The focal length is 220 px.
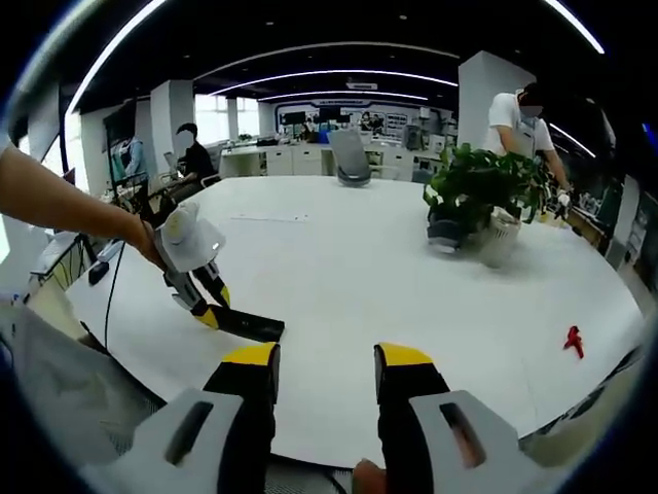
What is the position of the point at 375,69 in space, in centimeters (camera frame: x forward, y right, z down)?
(315.9, 96.2, -354.4)

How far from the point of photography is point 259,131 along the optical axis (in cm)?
510.7

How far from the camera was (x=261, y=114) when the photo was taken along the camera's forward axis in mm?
4987

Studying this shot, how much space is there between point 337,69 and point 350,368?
4854mm

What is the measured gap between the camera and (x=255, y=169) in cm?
327.9

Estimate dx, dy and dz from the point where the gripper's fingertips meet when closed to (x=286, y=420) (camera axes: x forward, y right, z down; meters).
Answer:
(0.068, -0.060, 0.149)

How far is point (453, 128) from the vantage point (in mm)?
3663

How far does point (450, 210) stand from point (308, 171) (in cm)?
237.9

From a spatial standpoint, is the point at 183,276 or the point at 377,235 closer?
the point at 183,276

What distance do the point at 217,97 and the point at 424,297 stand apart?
5938mm

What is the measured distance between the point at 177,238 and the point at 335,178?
1013mm

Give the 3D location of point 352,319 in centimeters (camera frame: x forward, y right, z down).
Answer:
(33.9, 4.0, 11.6)

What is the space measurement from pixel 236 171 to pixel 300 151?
1.332m

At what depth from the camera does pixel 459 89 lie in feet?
6.617

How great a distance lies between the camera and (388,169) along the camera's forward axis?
2.371m

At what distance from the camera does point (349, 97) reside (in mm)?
4583

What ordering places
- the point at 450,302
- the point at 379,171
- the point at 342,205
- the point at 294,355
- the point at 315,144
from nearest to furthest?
the point at 294,355 < the point at 450,302 < the point at 342,205 < the point at 379,171 < the point at 315,144

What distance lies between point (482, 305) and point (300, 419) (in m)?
0.378

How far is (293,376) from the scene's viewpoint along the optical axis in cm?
25.1

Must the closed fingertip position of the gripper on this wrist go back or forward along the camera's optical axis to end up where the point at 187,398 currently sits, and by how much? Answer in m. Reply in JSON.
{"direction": "back", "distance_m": 0.075}

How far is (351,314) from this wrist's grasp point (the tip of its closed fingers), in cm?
22.9

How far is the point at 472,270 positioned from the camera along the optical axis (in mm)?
436

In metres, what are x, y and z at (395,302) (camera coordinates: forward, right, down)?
(0.369, 0.122, 0.097)

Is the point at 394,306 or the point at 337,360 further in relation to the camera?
the point at 394,306

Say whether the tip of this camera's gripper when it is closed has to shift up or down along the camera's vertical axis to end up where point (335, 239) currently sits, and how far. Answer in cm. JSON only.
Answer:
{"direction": "up", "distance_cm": 7.8}

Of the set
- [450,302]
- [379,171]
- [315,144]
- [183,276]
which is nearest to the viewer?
[183,276]

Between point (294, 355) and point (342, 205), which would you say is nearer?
point (294, 355)
